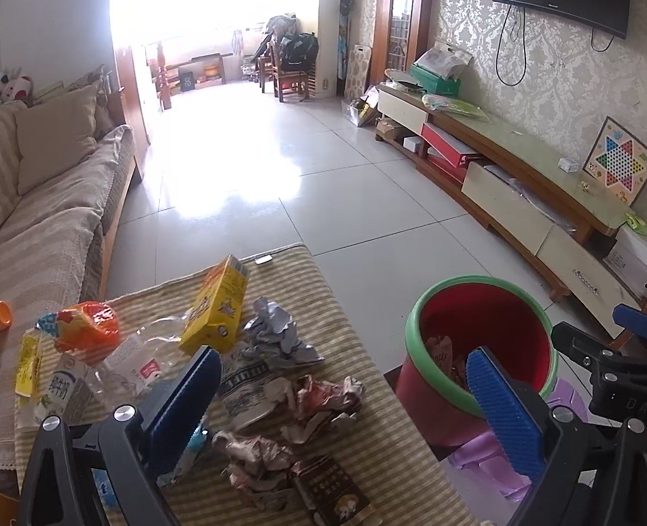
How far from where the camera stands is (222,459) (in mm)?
251

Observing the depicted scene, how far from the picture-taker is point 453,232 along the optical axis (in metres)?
1.239

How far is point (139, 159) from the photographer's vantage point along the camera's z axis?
1.610 m

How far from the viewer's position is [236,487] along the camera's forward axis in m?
0.192

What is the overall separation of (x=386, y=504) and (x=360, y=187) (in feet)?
4.607

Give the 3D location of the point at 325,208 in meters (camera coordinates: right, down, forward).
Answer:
(0.007, -0.240, 1.344)

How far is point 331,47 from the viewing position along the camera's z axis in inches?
96.33

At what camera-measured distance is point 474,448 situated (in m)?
0.540

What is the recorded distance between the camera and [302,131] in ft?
6.734

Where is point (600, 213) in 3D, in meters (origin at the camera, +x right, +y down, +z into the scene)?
(0.931, -0.173, 0.700)

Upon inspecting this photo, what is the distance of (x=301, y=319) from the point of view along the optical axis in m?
0.380

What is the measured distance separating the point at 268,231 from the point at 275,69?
2.204 m

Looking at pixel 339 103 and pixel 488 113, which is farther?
pixel 339 103

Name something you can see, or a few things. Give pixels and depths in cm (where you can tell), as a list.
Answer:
- orange wrapper [89, 325]: 30.2 cm
- brown packet [332, 497]: 20.7 cm
- striped table [394, 497]: 22.4 cm
- striped sofa [22, 209]
- yellow carton [216, 313]: 29.3 cm

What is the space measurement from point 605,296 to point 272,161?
1761mm

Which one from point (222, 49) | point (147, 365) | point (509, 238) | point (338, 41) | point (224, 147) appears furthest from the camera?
point (222, 49)

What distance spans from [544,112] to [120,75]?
2.352m

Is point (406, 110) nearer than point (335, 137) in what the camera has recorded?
Yes
